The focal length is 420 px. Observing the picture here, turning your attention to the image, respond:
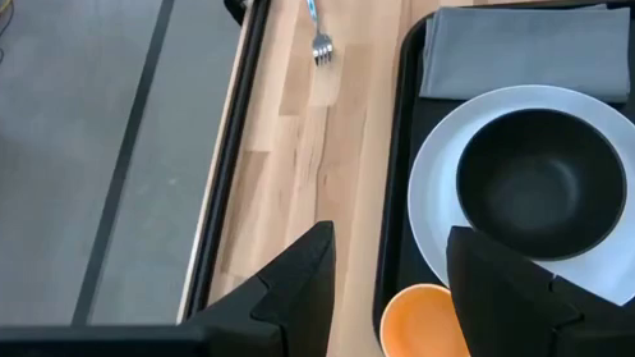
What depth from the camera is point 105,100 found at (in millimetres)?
2281

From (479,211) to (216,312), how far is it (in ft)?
1.33

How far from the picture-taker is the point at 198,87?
207.3cm

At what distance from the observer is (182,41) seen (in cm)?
223.1

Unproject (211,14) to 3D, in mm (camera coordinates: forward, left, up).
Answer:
(2221, 557, 868)

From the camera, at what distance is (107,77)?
2338 mm

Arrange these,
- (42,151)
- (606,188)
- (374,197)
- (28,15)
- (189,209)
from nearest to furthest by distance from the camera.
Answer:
(606,188) → (374,197) → (189,209) → (42,151) → (28,15)

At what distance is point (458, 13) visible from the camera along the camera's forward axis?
1.820 ft

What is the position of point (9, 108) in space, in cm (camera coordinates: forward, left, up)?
(254.3, 178.4, 41.2)

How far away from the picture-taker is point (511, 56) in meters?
0.51

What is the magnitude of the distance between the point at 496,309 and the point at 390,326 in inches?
13.40

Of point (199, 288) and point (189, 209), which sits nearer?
point (199, 288)

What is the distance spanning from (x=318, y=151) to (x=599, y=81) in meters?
0.36

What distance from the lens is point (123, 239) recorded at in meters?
1.93

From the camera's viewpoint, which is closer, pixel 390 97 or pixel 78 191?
pixel 390 97

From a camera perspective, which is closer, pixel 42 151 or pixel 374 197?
pixel 374 197

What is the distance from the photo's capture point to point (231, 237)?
588 mm

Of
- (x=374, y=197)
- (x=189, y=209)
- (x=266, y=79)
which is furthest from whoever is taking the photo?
(x=189, y=209)

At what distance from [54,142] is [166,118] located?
709 millimetres

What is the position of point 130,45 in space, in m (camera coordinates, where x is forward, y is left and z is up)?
(2.367, 1.030, 0.740)

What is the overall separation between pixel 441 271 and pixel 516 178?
0.14 meters

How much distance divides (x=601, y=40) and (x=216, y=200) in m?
0.55

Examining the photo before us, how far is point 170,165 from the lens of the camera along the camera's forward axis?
77.36 inches
